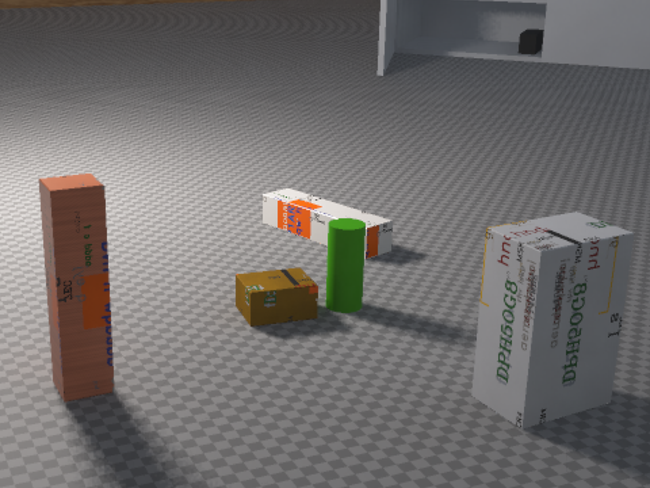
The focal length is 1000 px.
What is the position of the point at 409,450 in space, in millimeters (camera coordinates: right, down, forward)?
(65, 158, 768)

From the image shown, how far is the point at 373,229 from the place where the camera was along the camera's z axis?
116.0 centimetres

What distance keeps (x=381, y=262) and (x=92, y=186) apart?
46.2 centimetres

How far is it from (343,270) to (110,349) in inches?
10.70

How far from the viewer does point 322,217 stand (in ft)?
3.937

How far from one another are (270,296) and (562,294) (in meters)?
0.305

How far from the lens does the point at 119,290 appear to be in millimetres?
1054

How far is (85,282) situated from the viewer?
79.6 cm

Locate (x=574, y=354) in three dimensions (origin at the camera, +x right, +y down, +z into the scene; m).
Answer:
(0.200, 0.088, 0.809)

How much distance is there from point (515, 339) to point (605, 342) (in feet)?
0.276

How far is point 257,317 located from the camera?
38.40 inches

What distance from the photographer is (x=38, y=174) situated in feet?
4.848

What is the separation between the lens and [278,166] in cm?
155.5

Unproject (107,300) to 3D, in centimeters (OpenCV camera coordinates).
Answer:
(-17.8, 4.6, 81.0)

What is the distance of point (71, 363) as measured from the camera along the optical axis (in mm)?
811

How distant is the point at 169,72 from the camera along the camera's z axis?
7.664 feet
